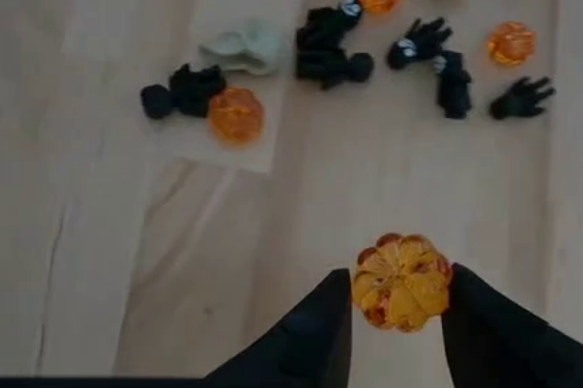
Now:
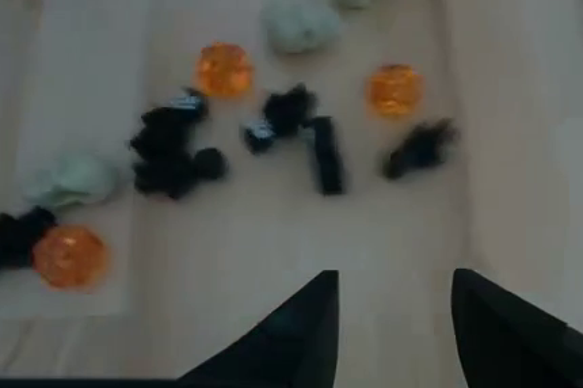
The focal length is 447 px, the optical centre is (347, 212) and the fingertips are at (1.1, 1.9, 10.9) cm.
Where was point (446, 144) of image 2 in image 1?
[543, 101]
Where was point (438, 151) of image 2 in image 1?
[538, 106]
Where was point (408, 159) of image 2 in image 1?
[514, 107]
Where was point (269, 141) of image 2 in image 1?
[408, 61]
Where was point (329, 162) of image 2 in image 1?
[451, 92]
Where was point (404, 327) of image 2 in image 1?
[477, 259]
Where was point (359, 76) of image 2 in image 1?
[484, 25]
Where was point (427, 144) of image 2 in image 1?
[531, 97]
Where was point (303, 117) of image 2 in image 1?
[437, 47]
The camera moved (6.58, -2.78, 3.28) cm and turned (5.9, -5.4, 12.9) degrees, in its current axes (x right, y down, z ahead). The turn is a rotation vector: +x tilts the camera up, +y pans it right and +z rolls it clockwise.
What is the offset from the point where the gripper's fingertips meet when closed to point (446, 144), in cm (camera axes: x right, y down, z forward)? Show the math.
In image 1: (543, 101)
Lens distortion: small
With the camera's turn undone = (543, 101) rotated by (-5.9, 5.4, -12.9) degrees = (564, 99)
Disparity in x = 564 - 446 = 118 px
Pixels from centre = 564 - 347 = 217 px
Depth = (focal length * move right - pixels from centre * move ahead) / disparity = (447 * 6.58 - 217 * 3.28) / 118 = (2941.26 - 711.76) / 118 = 2229.5 / 118 = 18.9 cm
Right of the camera = (x - centre x) * depth / focal length = (446 - 347) * 18.9 / 447 = 4.2 cm
Down from the camera = (y - centre y) * depth / focal length = (144 - 212) * 18.9 / 447 = -2.9 cm
Offset = (right, down, depth) - fingertips = (4.2, -2.9, 18.9) - (1.1, 1.9, 10.9) = (3.1, -4.8, 8.0) cm
Between the fingers? no
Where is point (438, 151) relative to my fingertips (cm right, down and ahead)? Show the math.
In image 1: (538, 106)
Lens distortion: small
With the camera's turn undone = (538, 106) rotated by (-5.9, 5.4, -12.9) degrees = (560, 105)
Disparity in x = 560 - 438 = 122 px
Pixels from centre = 560 - 347 = 213 px
Depth = (focal length * move right - pixels from centre * move ahead) / disparity = (447 * 6.58 - 213 * 3.28) / 122 = (2941.26 - 698.64) / 122 = 2242.62 / 122 = 18.4 cm
Right of the camera = (x - centre x) * depth / focal length = (438 - 347) * 18.4 / 447 = 3.7 cm
Down from the camera = (y - centre y) * depth / focal length = (151 - 212) * 18.4 / 447 = -2.5 cm
Offset = (right, down, depth) - fingertips = (3.7, -2.5, 18.4) - (1.1, 1.9, 10.9) = (2.6, -4.4, 7.5) cm
Between the fingers? no
